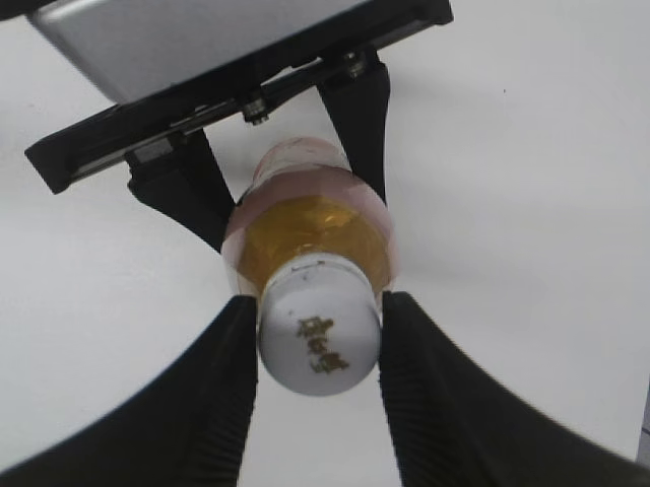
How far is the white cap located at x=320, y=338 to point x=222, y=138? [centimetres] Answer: Between the white cap located at x=320, y=338 and point x=222, y=138, the distance is 22.3 cm.
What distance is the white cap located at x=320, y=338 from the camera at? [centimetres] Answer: Seen from the camera, the white cap located at x=320, y=338 lies at a depth of 11.2 cm.
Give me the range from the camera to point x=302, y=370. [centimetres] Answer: From where the picture was taken, point x=302, y=370 is about 11.4 cm away.
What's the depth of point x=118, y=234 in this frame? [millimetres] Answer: Point x=118, y=234 sits 306 mm from the camera.
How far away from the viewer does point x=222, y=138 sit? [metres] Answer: From where the picture was taken, point x=222, y=138 is about 0.311 m away.
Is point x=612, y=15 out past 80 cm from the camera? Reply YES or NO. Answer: NO
